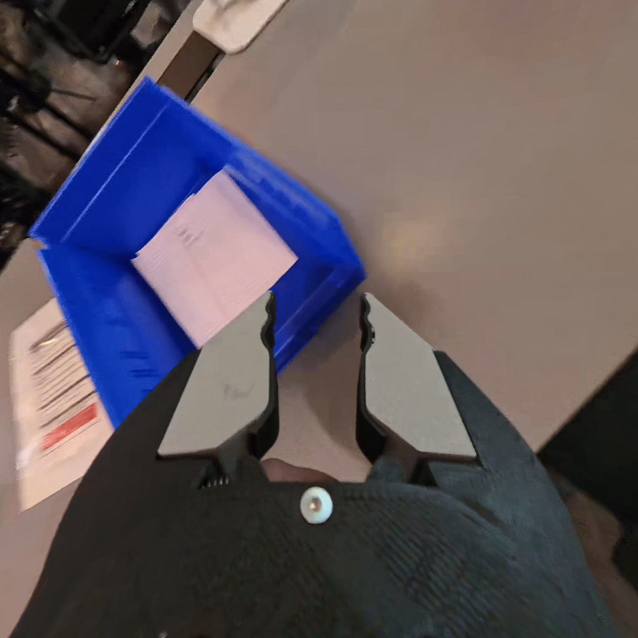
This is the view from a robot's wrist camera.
Q1. depth from camera for the bin at [114, 328]
Use inches. Answer in a sentence.
A1. From the lens, the bin at [114, 328] is about 10.3 in away.

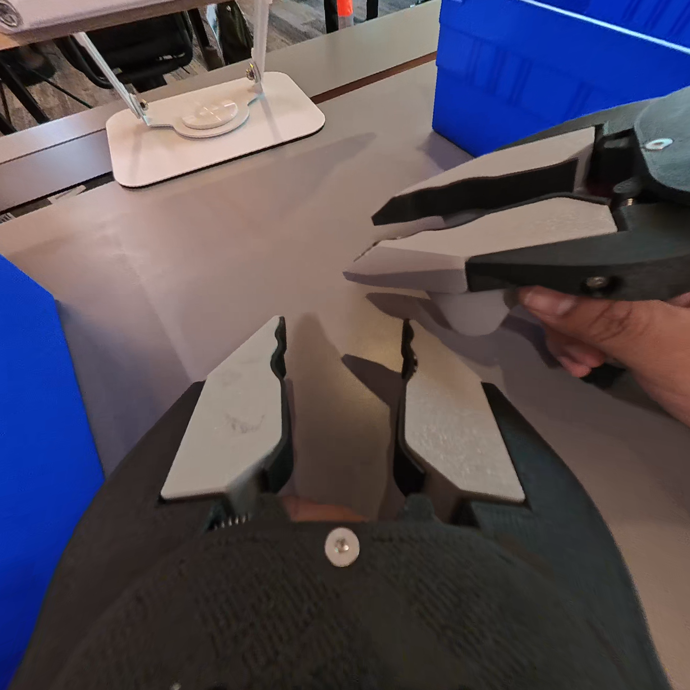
Q2. depth from camera for the bare grey table at [231, 261]
Use inches. Answer in a sentence.
A2. From the lens, the bare grey table at [231, 261] is about 9.1 in away.

